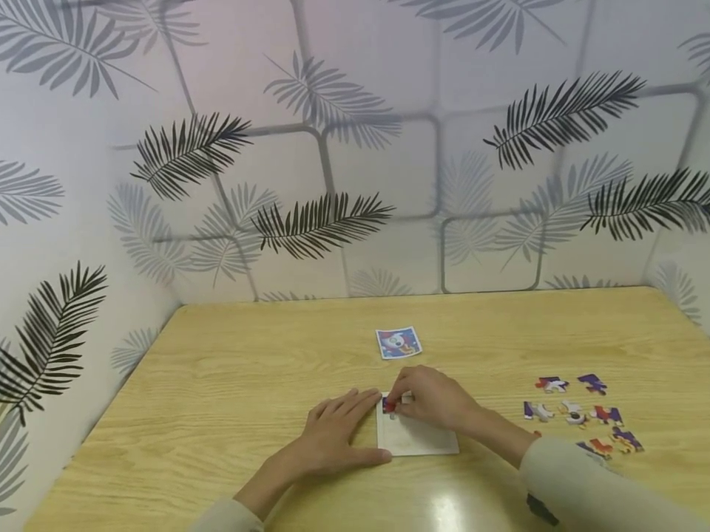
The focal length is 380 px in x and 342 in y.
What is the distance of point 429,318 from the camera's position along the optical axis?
0.747 meters

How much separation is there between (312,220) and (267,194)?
0.099m

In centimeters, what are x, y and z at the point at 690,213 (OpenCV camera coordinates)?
(55.7, -9.7, 62.3)

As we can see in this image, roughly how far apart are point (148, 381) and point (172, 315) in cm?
18.7

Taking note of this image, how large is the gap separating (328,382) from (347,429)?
0.127 meters

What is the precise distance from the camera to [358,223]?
72.3 centimetres

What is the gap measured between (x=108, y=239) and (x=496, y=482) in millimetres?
715

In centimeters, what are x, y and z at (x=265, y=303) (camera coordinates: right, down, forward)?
(-19.4, 9.2, 83.6)

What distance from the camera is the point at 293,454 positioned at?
0.455 metres

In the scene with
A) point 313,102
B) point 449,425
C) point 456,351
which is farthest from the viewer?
point 456,351

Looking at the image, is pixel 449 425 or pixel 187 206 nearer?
pixel 449 425

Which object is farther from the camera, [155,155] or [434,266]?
[434,266]

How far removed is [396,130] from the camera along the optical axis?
617mm

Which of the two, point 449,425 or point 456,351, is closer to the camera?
point 449,425

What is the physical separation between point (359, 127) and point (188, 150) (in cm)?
28.9

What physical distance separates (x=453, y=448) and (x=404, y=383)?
11.1 centimetres

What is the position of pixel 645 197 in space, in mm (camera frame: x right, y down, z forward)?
(501, -131, 647)

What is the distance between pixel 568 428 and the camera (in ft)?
1.698

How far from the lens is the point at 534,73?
554 mm

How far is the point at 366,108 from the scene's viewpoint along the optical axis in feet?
1.947

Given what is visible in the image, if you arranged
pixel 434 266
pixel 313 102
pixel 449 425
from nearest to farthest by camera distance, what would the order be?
pixel 449 425
pixel 313 102
pixel 434 266

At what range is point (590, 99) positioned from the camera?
0.556m

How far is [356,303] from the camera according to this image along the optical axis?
0.804 m
